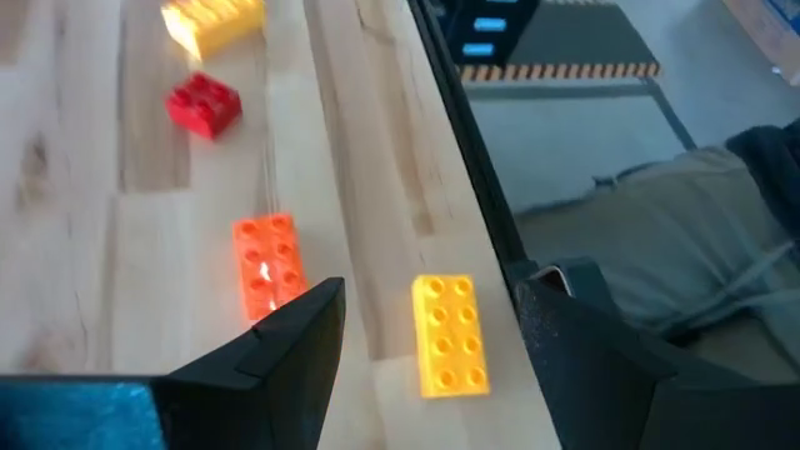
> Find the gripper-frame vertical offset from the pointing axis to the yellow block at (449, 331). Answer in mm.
Move 71 millimeters down.
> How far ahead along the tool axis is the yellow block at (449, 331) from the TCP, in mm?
It's 89 millimeters.
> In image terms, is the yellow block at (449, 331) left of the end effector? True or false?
false
